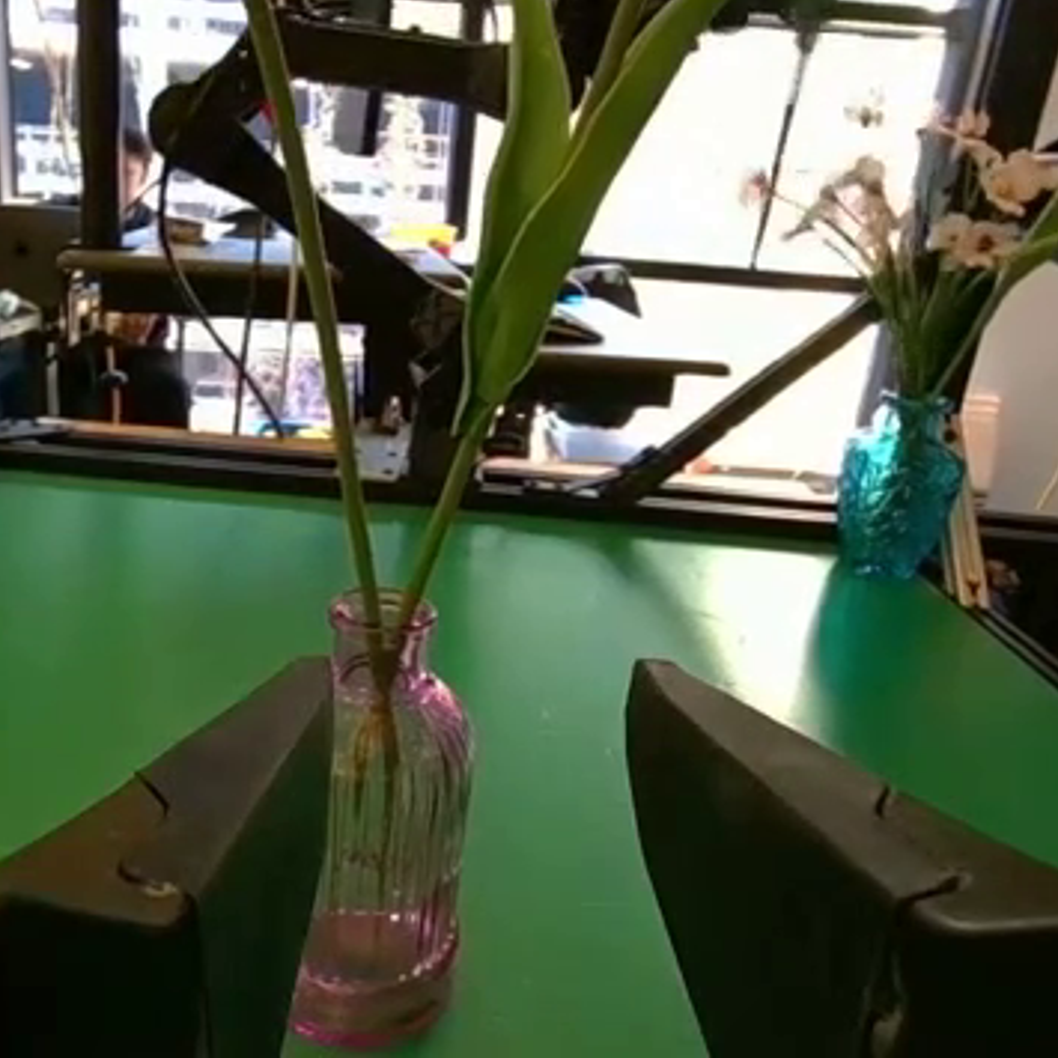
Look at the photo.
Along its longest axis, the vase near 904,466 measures 5.0 inches.
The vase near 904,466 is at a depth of 26.8 inches.
